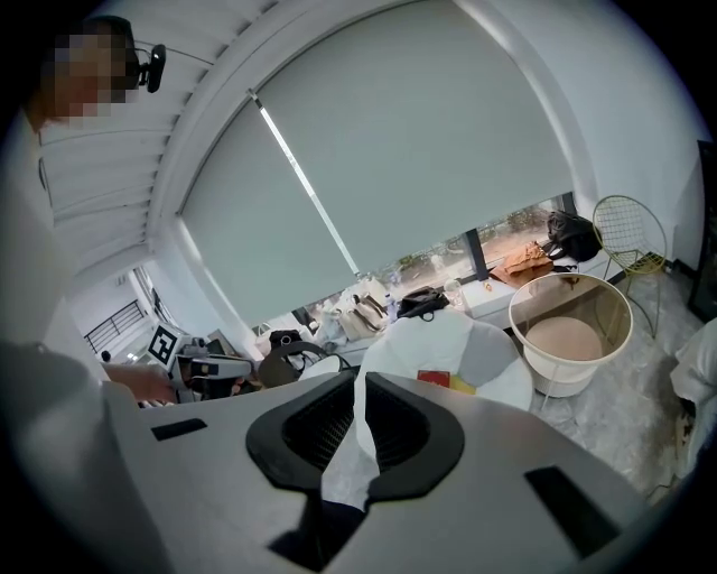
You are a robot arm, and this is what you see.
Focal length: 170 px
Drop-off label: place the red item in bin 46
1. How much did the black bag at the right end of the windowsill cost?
Can't tell from the photo
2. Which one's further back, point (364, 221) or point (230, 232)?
Point (230, 232).
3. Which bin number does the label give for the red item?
Bin 46
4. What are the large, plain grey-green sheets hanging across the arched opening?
Window blinds
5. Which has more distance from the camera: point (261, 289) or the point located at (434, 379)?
Point (261, 289).
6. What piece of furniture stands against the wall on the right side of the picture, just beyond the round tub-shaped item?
It is a chair with a gold-coloured wire frame.
